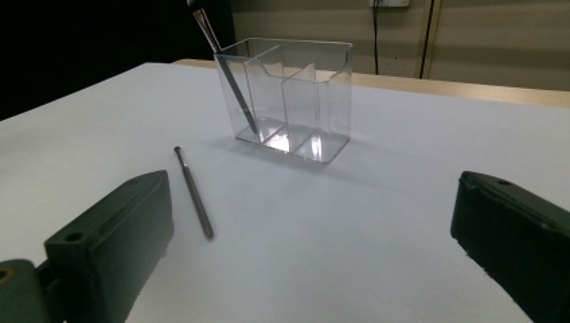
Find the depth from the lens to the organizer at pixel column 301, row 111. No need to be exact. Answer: About 27 centimeters.
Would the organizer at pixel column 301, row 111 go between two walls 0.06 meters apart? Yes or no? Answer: No.
